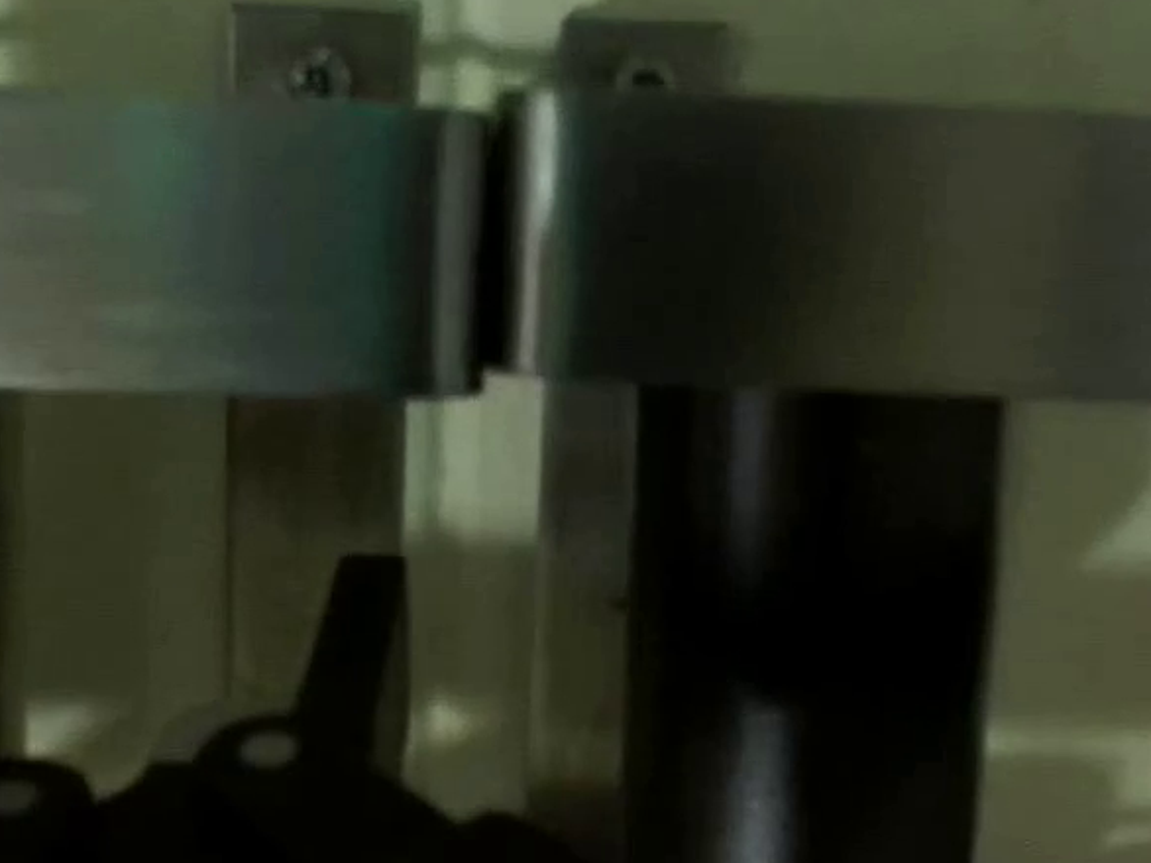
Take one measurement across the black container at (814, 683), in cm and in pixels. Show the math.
Physical span ≈ 3.8 cm
Opposite edges: (629, 656), (986, 675)
Span in the image = √((986 − 629)² + (675 − 656)²) = 358 px
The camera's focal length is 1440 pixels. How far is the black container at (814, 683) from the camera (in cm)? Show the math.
Depth = focal length × physical span ÷ span in the image = 1440 × 3.8 ÷ 358 = 15.3 cm
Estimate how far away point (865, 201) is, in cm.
12.5
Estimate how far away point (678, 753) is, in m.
0.157
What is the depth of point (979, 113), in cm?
12.4
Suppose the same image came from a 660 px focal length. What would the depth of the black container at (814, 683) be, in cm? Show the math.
Depth = focal length × physical span ÷ span in the image = 660 × 3.8 ÷ 358 = 7.0 cm
